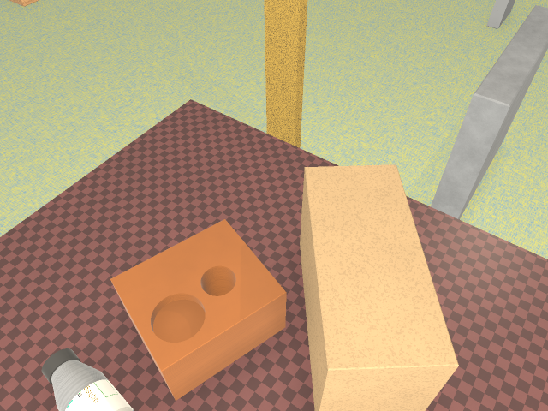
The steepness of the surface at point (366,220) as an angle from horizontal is 0°.
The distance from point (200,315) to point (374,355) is 16.6 cm.
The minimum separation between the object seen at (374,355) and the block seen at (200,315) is 2.2 cm.
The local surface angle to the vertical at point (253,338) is 0°.
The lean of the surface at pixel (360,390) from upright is 0°.
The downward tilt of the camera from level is 48°.
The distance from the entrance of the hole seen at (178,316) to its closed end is 1.1 cm.
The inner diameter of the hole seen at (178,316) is 4.7 cm.
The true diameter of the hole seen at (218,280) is 3.3 cm.
